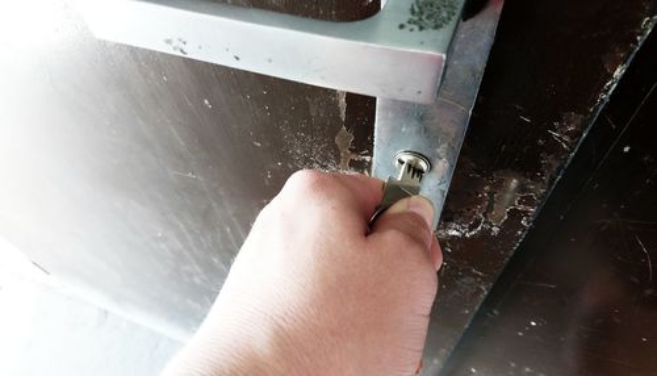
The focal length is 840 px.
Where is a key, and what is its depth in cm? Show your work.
Location: (404, 180)
Endpoints: (371, 225), (421, 154)
Span in the image = √((421 - 371)² + (225 - 154)²) = 87 px
Real span ≈ 3.6 cm
Distance from the camera = focal length · real span / span in the image = 840 · 3.6 / 87 = 34.8 cm
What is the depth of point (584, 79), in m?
0.312
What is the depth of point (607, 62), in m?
0.304
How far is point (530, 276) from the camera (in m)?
0.448
